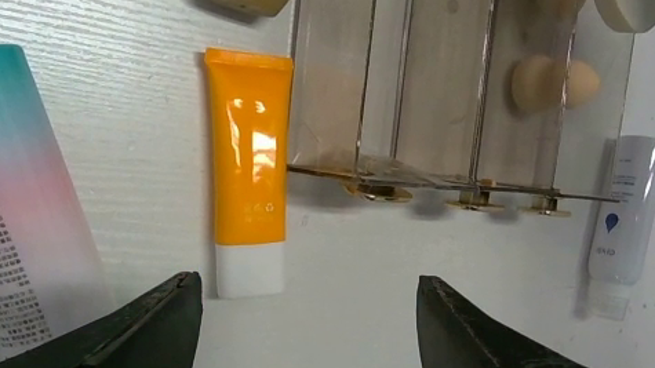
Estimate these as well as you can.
**If a depth map placed the orange tube located at (248, 82) at the distance where the white bottle located at (619, 247) really is, would the mapped distance for the orange tube located at (248, 82) be too high or too low?**
Too high.

**If the orange tube located at (248, 82) were moved to the other side of the white bottle located at (619, 247), which way would it travel in the picture, left or right?**
Right.

**If a tool sweeps the orange tube located at (248, 82) rightward in the camera image, does the orange tube located at (248, 82) get closer to the white bottle located at (619, 247)?**
Yes.

**If someone viewed this photo upside down, would the white bottle located at (619, 247) look higher than the orange tube located at (248, 82) to them?**
Yes.

**If the image were displayed upside down on a monitor, which of the white bottle located at (619, 247) or the orange tube located at (248, 82) would a viewer see further up the screen?**
The white bottle.

